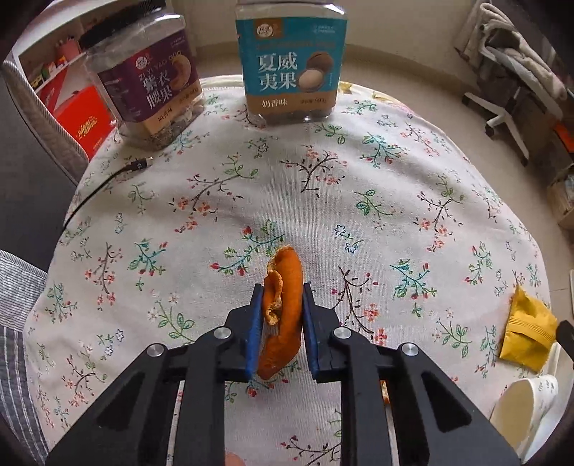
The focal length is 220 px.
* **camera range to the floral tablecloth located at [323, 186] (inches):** 7
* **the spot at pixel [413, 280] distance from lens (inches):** 5
